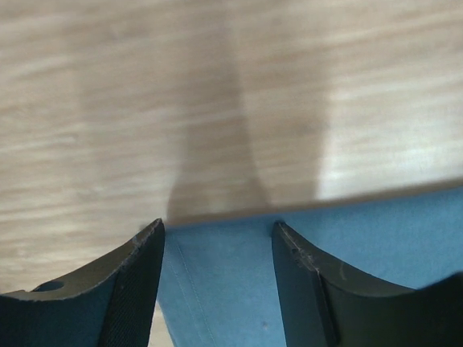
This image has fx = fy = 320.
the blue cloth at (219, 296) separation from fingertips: 1.9 inches
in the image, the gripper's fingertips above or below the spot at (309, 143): below
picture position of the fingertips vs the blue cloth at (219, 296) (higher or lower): higher
